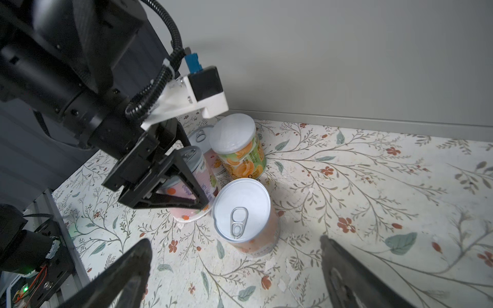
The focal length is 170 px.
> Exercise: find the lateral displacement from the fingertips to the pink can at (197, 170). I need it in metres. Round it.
Left by 0.04 metres.
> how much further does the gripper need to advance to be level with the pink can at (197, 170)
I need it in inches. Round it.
4 inches.
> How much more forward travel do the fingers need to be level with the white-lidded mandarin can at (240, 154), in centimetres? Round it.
16 centimetres.
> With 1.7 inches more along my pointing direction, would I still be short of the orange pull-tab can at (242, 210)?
Yes.
